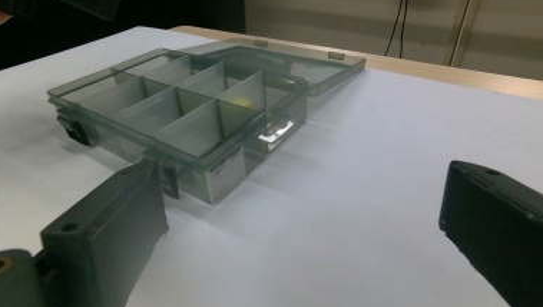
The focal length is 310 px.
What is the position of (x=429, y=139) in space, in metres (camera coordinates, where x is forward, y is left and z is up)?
(0.253, -0.129, 0.011)

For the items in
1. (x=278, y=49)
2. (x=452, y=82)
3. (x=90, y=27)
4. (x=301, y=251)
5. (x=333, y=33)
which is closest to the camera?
(x=301, y=251)

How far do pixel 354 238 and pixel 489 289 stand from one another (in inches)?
2.68

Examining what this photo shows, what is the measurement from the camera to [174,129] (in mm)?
218

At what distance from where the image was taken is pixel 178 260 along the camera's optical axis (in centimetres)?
17.8

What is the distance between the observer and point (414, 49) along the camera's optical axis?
1.363 metres

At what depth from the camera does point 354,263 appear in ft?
0.552

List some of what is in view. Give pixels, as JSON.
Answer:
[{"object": "box", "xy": [184, 111]}]

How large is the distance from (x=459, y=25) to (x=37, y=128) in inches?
56.57

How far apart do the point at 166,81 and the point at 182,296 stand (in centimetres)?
22.3

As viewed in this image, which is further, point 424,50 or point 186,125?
point 424,50

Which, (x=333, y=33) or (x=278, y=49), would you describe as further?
(x=333, y=33)

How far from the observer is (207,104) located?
0.238 metres

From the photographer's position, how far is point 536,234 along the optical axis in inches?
2.49

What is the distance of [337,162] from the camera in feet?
0.779

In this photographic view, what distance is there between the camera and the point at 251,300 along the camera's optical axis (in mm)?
156

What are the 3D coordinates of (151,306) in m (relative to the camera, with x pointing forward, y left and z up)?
(0.157, 0.061, -0.077)
